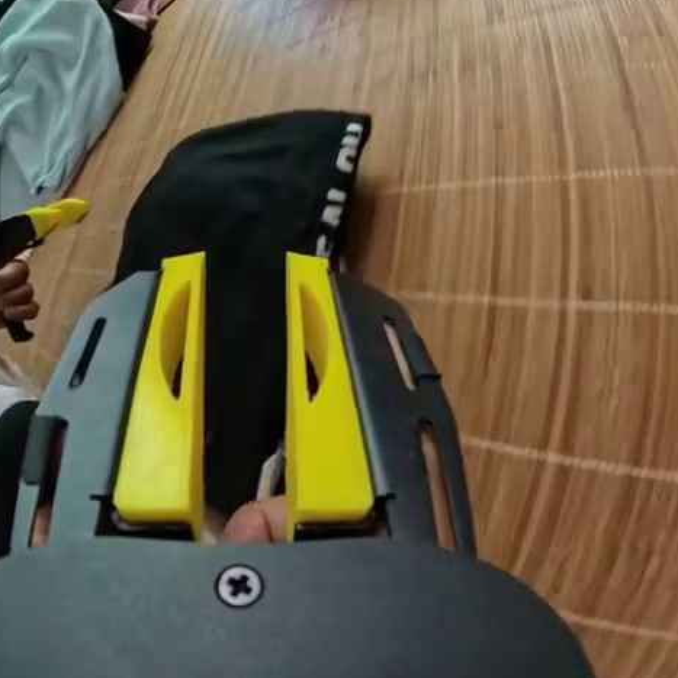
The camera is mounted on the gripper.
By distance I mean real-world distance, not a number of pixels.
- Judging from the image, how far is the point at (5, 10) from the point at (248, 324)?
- 1.055 m
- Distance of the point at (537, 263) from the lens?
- 0.198 m
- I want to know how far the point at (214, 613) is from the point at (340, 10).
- 0.438 m
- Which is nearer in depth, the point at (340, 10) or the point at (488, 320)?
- the point at (488, 320)
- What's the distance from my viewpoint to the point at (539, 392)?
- 0.188 m
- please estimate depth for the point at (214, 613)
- 0.046 m
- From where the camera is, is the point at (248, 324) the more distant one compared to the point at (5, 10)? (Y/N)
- N
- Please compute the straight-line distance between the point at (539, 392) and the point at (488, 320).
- 0.045 m
